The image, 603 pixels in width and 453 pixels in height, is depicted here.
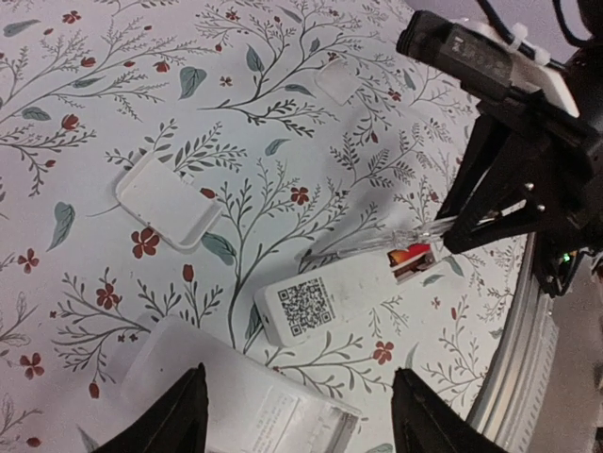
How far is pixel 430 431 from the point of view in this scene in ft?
0.203

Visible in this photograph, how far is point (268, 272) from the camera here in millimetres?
188

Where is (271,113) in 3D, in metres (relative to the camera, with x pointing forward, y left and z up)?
(0.228, 0.020, 0.080)

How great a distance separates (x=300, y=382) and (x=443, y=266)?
16.2cm

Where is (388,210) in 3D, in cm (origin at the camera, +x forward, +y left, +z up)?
(24.9, -7.1, 0.9)

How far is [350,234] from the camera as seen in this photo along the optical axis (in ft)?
0.737

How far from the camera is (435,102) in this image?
1.145ft

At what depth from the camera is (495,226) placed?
17.0cm

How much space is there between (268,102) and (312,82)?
0.055 meters

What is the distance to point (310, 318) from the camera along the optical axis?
168mm

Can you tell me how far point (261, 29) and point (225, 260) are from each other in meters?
0.212

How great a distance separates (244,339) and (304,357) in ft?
0.127

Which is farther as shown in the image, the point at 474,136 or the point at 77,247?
the point at 474,136

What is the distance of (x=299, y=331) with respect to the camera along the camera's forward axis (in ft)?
0.532

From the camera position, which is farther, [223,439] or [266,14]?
[266,14]

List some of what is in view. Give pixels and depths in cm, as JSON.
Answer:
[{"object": "loose white battery cover", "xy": [165, 209], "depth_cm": 17.0}]

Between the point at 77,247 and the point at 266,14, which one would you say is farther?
the point at 266,14

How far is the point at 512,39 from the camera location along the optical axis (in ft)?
0.328
